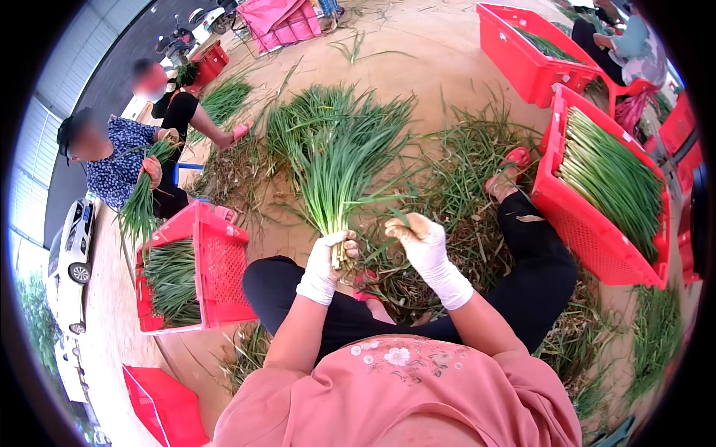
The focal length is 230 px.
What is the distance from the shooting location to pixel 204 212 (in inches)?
25.05

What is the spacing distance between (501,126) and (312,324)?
94.1 cm

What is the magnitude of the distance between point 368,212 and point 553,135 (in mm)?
630

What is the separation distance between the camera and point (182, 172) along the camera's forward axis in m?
1.25

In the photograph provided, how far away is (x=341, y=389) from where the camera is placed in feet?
0.67

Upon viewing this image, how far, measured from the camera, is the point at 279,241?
0.85m

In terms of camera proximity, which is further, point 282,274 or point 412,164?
point 412,164

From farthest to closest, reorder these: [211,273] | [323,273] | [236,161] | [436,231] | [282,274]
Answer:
1. [236,161]
2. [211,273]
3. [282,274]
4. [323,273]
5. [436,231]

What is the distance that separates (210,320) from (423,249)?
591 millimetres

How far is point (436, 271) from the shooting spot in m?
0.33

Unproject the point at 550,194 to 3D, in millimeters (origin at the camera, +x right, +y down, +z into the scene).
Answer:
(450, -66, 396)

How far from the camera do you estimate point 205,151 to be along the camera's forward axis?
1189mm

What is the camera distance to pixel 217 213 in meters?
0.91

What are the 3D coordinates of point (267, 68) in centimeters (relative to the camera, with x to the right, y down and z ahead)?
(-66.0, -110.9, 128.9)

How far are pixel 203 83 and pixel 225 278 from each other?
6.764 feet

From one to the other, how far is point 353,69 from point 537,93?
3.135 feet

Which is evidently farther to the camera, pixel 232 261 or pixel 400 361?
pixel 232 261

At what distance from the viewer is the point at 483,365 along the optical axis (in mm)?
210

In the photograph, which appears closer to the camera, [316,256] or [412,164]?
[316,256]

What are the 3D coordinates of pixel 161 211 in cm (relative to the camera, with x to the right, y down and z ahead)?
(-69.9, -3.6, 58.4)

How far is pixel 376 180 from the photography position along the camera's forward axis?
0.79 metres

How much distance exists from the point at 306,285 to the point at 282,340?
0.11 m

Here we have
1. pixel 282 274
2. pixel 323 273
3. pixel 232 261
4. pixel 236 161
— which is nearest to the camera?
pixel 323 273
